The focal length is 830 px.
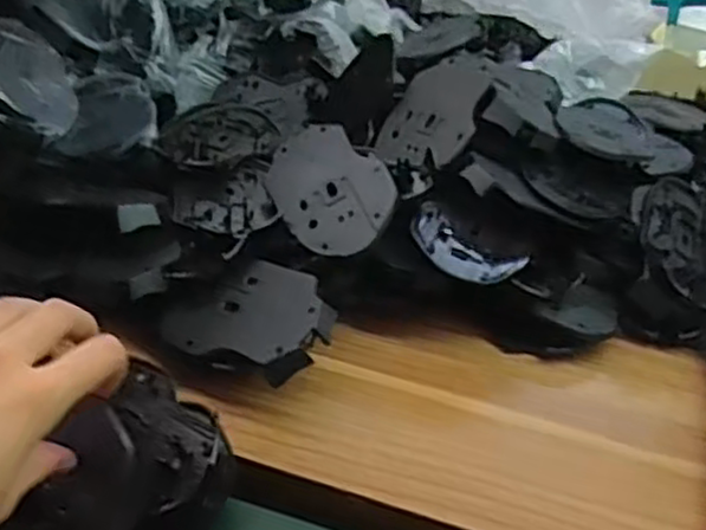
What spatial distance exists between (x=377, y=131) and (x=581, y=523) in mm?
309

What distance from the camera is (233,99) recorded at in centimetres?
68.5

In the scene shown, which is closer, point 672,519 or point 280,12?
point 672,519

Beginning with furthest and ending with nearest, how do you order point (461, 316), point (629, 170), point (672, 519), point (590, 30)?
point (590, 30) → point (629, 170) → point (461, 316) → point (672, 519)

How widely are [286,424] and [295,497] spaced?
1.73 inches

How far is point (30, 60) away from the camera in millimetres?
621

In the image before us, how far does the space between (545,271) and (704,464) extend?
0.15m

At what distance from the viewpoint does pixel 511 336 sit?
52.0cm

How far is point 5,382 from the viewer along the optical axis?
34.1cm

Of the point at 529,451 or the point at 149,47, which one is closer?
the point at 529,451

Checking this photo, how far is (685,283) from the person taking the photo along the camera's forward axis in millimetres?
549

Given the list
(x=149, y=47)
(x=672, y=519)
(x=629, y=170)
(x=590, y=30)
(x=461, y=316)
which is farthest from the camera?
(x=590, y=30)

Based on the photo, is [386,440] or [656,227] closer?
[386,440]

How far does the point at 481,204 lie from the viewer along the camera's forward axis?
0.55 metres

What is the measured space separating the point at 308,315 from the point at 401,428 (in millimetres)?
89

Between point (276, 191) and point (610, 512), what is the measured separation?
11.37 inches

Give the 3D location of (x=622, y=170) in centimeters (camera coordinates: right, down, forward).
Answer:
(19.4, -6.8, 60.0)

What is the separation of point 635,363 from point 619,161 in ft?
0.48

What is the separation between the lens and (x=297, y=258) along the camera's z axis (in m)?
0.52

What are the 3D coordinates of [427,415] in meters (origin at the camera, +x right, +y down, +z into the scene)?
(0.045, 0.091, 0.500)

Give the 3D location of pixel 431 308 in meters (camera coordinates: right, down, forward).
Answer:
(0.049, 0.027, 0.524)

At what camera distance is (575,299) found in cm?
56.1

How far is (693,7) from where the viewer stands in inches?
37.65
